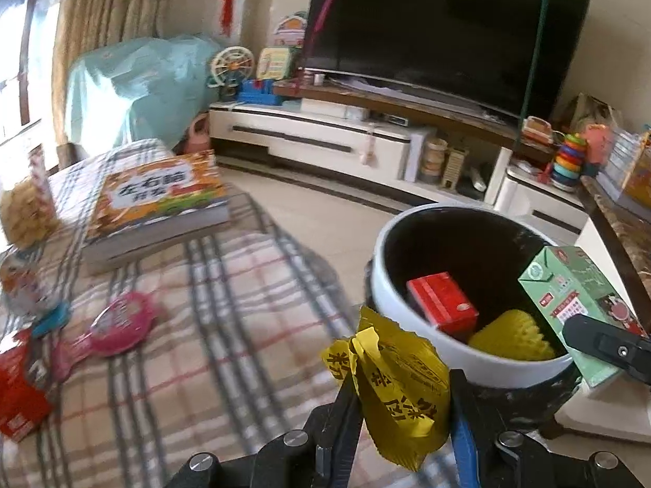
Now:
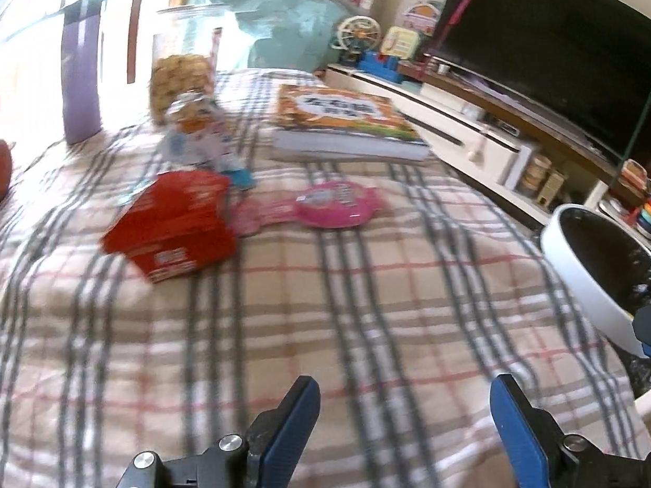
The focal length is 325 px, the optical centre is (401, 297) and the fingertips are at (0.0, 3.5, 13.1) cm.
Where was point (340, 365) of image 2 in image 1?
out of view
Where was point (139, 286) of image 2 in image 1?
[11, 446]
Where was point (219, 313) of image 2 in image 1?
[55, 462]
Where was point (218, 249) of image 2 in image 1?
[40, 407]
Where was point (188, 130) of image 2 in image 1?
[9, 288]
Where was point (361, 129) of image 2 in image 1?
[160, 212]
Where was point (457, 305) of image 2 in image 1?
[232, 410]
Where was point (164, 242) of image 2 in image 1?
[9, 413]
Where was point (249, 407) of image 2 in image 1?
out of view
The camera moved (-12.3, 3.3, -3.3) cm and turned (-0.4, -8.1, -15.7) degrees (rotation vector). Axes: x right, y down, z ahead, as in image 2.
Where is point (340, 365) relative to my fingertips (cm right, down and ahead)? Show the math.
In image 1: out of view, so can't triangulate
Depth ≈ 15.2 cm
Right of the camera = (x − centre x) × depth ÷ focal length = (340 − 401) × 15.2 ÷ 325 = -2.9 cm
Down from the camera = (y − centre y) × depth ÷ focal length = (365 − 297) × 15.2 ÷ 325 = 3.2 cm
From the fingertips = (right, down, depth) − fingertips = (-2.9, 3.2, 15.2) − (0.0, 3.5, 13.1) = (-2.9, -0.3, 2.1) cm
Between the fingers? no
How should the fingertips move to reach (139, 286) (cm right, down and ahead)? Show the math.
In image 1: (11, 446)
Lens distortion: too large to triangulate
Depth ≈ 13.8 cm
Right of the camera ≈ -14.8 cm
Down from the camera ≈ -0.7 cm
From the fingertips = (right, down, depth) − fingertips = (-14.8, -0.7, 13.8) − (0.0, 3.5, 13.1) = (-14.8, -4.2, 0.7) cm
Between the fingers? no
